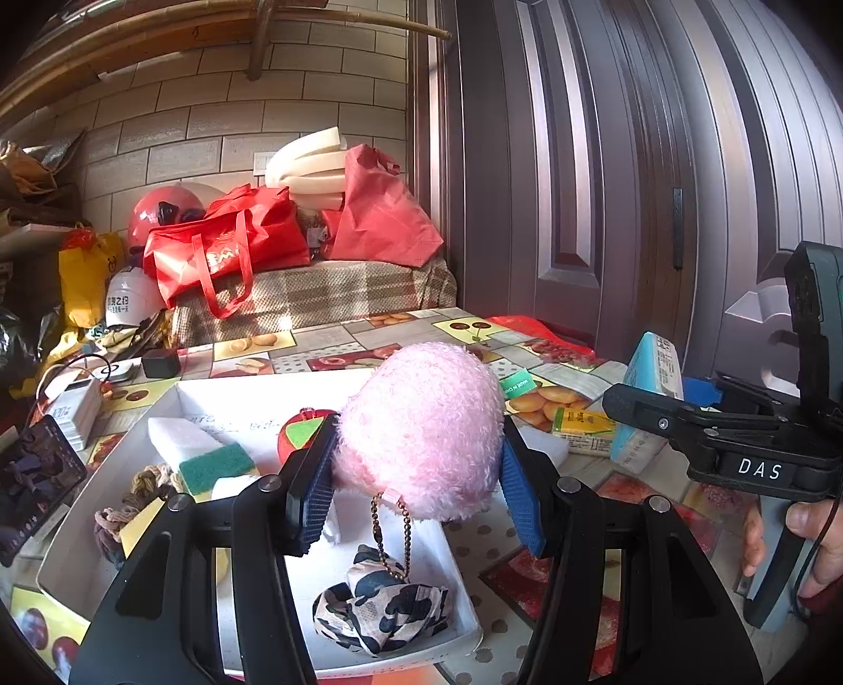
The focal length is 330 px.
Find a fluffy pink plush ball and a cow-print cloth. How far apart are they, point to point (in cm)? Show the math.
Fluffy pink plush ball: pixel (422, 429), depth ~ 9.5 cm
Cow-print cloth: pixel (375, 612), depth ~ 10.0 cm
Gap across the image ~ 8.8 cm
Depth gap = 10.0 - 9.5 = 0.5 cm
Total distance = sqrt(gap across the image**2 + depth gap**2) = sqrt(8.8**2 + 0.5**2) = 8.8 cm
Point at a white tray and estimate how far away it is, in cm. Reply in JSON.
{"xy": [247, 412], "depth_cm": 32.2}
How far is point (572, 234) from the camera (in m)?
0.746
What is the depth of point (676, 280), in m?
0.421
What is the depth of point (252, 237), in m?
0.623
